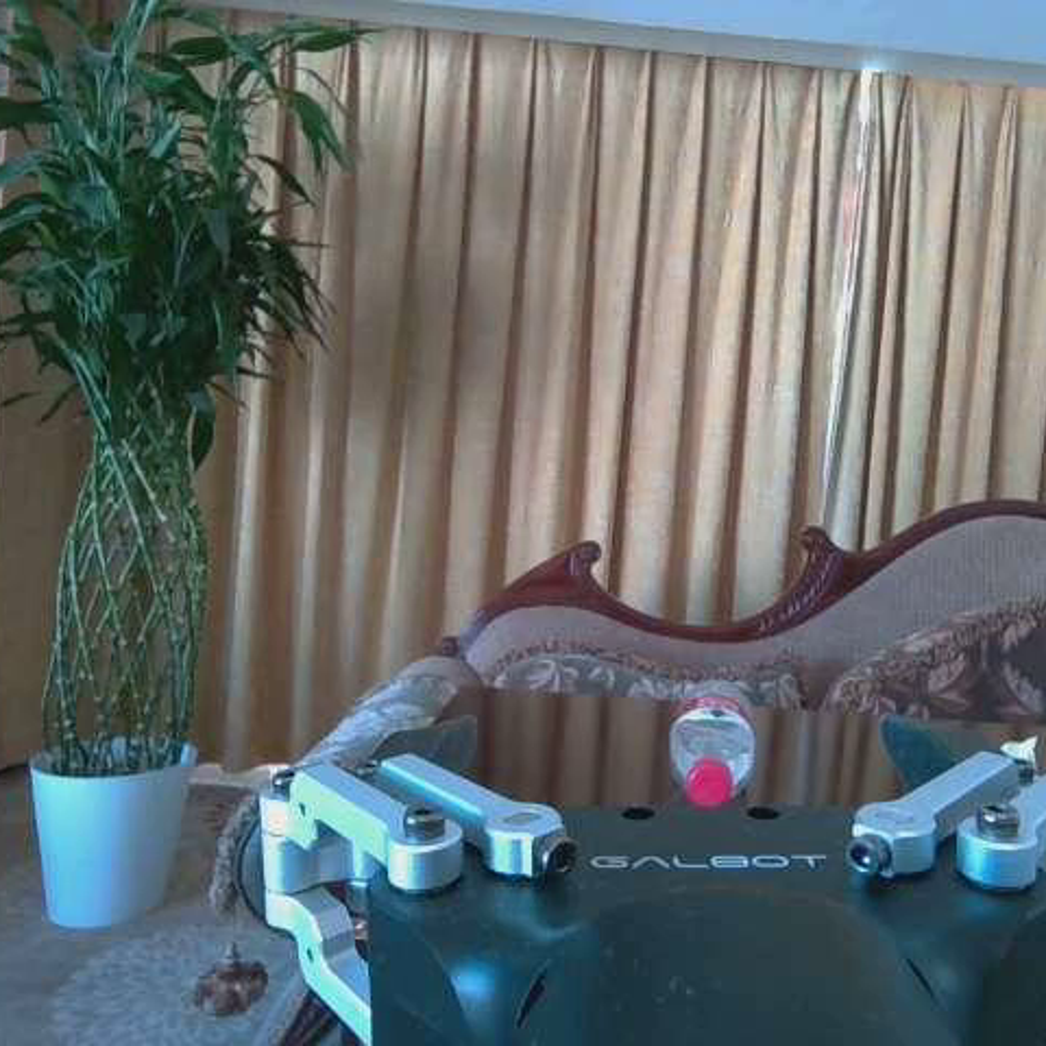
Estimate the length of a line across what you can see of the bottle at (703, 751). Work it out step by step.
Physical span ≈ 6.4 cm
Edge pixels: (670, 751), (755, 751)
Span in pixels = 755 − 670 = 85 px
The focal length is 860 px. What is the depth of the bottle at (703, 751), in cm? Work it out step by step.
Distance = focal length × physical span ÷ span in pixels = 860 × 6.4 ÷ 85 = 64.8 cm
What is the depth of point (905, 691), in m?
1.847
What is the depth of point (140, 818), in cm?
187.4
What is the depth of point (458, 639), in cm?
207.9
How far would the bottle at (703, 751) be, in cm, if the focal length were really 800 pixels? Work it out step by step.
Distance = focal length × physical span ÷ span in pixels = 800 × 6.4 ÷ 85 = 60.2 cm
